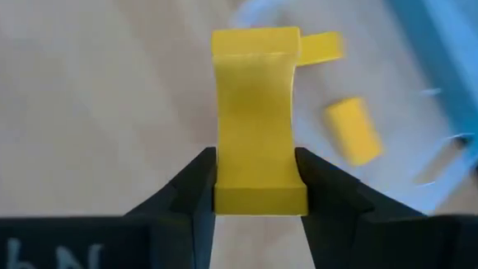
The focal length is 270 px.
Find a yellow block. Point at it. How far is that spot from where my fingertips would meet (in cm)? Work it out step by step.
Where the fingertips would meet: at (248, 166), depth ~ 10.9 cm
Yellow block: at (257, 120), depth ~ 9.5 cm
Forward = object depth - fingertip depth = 9.5 - 10.9 = -1.4 cm
Right of the fingertips ~ 0.2 cm
Down from the fingertips ~ -1.8 cm
Distance = sqrt(forward**2 + right**2 + down**2) = sqrt((-1.4)**2 + 0.2**2 + (-1.8)**2) = 2.3 cm
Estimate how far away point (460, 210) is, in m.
0.28
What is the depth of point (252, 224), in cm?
25.6
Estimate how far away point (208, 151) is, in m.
0.10
